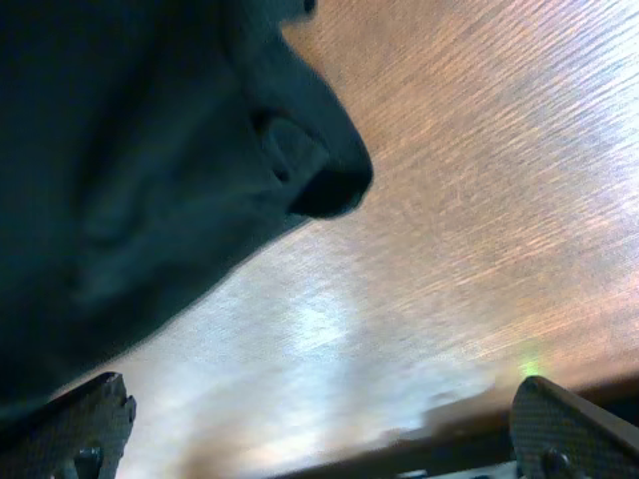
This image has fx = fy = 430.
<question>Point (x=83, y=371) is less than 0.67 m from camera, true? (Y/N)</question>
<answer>Y</answer>
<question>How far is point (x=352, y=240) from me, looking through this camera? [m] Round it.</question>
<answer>0.23 m</answer>
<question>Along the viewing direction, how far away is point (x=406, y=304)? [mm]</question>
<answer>255 mm</answer>
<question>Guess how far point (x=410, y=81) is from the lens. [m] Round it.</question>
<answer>0.17 m</answer>
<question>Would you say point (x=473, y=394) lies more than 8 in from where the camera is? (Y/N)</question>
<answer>Y</answer>
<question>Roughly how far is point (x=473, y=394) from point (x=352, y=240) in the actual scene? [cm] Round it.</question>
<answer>16 cm</answer>
